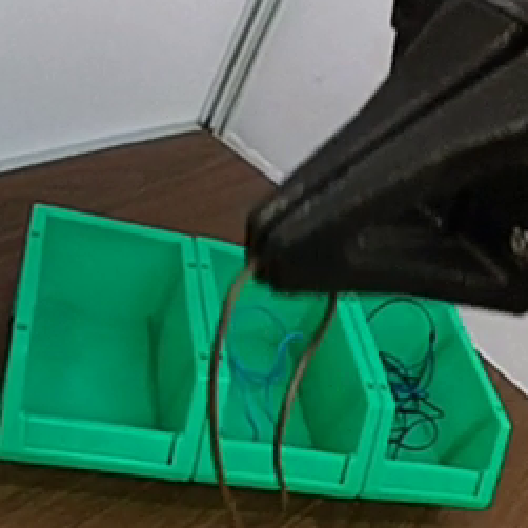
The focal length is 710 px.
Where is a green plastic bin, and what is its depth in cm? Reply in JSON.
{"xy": [110, 346], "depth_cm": 52.2}
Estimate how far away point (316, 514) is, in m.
0.48
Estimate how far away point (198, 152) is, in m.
0.78
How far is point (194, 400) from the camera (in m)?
0.42
